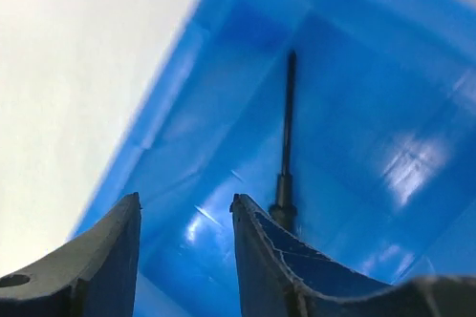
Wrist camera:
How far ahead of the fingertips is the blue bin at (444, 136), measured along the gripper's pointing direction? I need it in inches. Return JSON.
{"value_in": 2.3}
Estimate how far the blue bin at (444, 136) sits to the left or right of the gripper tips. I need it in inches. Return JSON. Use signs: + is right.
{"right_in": 5.2}
